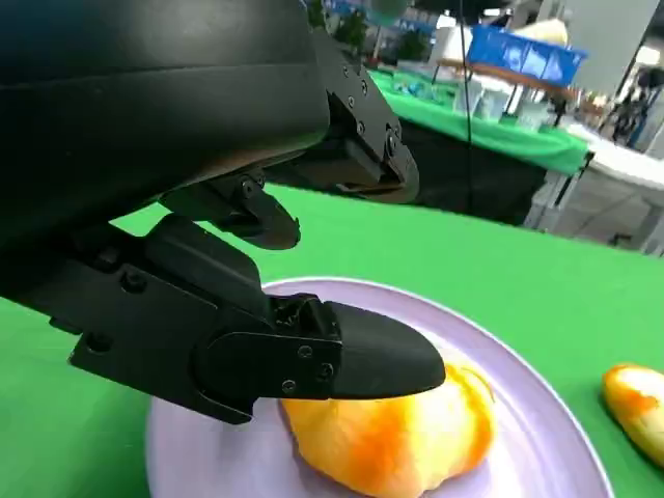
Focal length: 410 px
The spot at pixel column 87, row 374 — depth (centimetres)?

19.1 cm

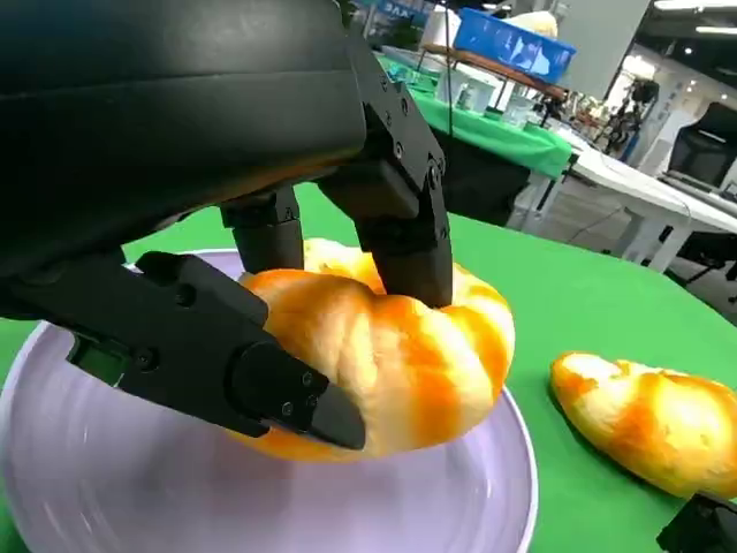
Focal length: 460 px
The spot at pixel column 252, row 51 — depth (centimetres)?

6.7 cm

